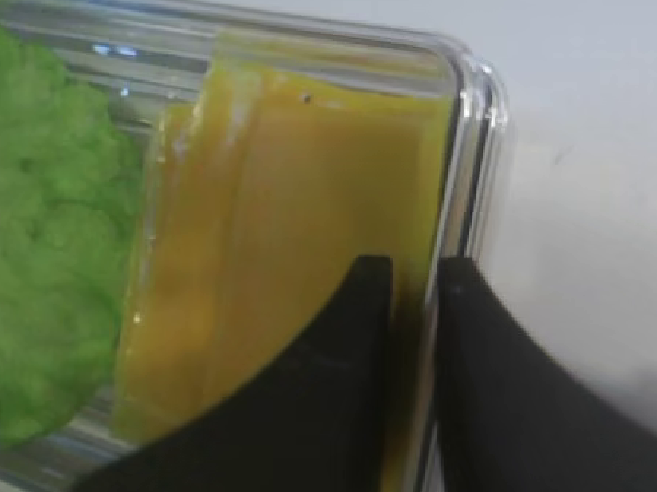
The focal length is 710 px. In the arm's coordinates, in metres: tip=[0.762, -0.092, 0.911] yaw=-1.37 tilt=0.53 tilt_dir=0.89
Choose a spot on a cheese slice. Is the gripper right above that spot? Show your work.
Cheese slice: pixel (289, 231)
Going straight down, the gripper lands at: (506, 301)
Offset right in the picture ≈ -0.040 m
Offset up in the picture ≈ 0.018 m
Picture right, in the arm's axes = (cos(yaw), sin(yaw)) = (cos(-1.37), sin(-1.37)) = (0.199, -0.980)
Picture up, in the arm's axes = (-sin(yaw), cos(yaw)) = (0.980, 0.199)
Move = offset right · picture right + offset up · picture up = -0.040 · (0.199, -0.980) + 0.018 · (0.980, 0.199) = (0.010, 0.043) m
New position = tip + move = (0.762, -0.092) + (0.010, 0.043) = (0.772, -0.049) m
Length of the move = √(0.010² + 0.043²) = 0.044 m
Lined up (within 0.02 m)? 0.044 ≥ 0.02, so no
